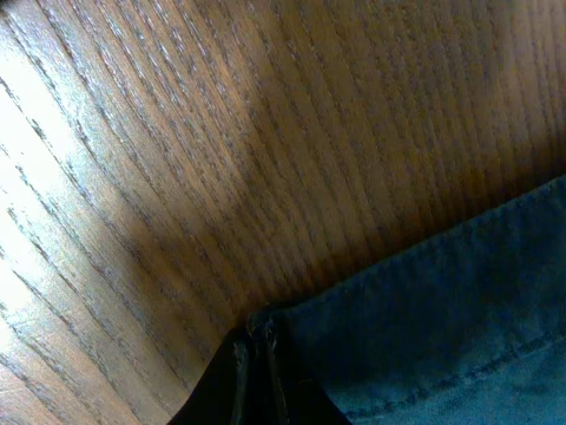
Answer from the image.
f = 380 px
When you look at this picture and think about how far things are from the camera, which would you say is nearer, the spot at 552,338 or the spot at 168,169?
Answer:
The spot at 168,169.
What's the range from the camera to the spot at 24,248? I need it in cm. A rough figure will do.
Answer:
Approximately 7 centimetres.
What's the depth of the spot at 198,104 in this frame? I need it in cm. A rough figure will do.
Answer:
Approximately 7 centimetres.
